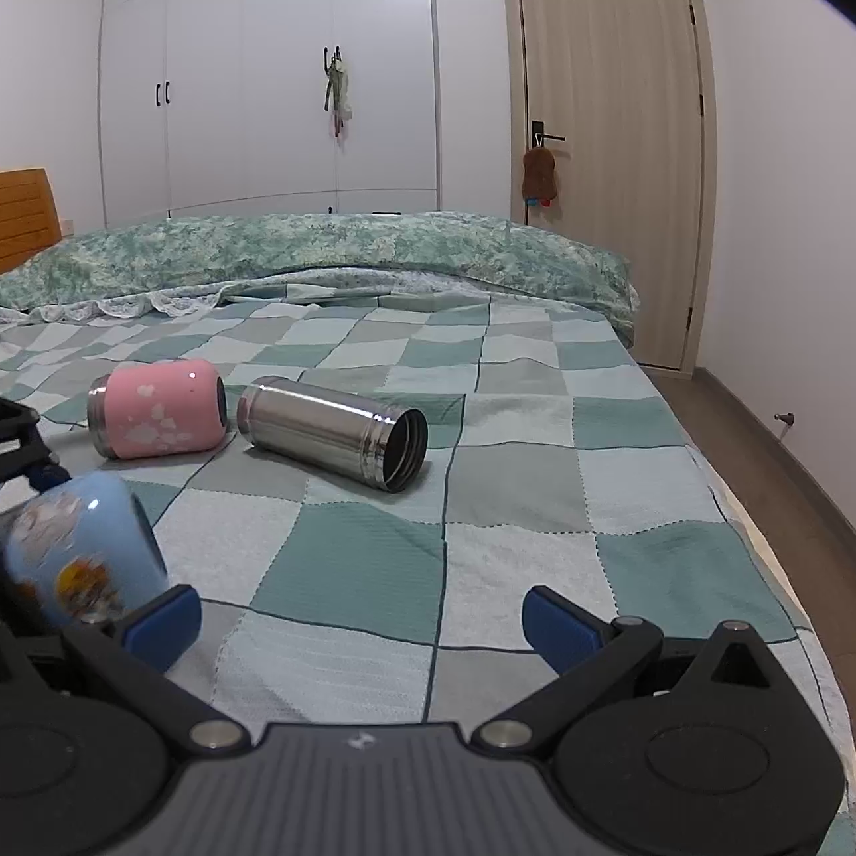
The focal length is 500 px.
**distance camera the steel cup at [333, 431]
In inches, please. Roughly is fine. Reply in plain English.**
The steel cup at [333, 431] lies at roughly 14 inches from the camera.

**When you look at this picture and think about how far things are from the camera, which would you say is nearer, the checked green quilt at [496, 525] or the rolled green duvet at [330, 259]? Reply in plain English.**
Comparing the checked green quilt at [496, 525] with the rolled green duvet at [330, 259], the nearer to the camera is the checked green quilt.

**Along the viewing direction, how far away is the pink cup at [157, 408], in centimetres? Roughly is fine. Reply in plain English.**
From where the picture was taken, the pink cup at [157, 408] is about 39 centimetres away.

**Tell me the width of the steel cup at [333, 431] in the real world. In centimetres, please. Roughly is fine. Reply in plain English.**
The real width of the steel cup at [333, 431] is roughly 6 centimetres.

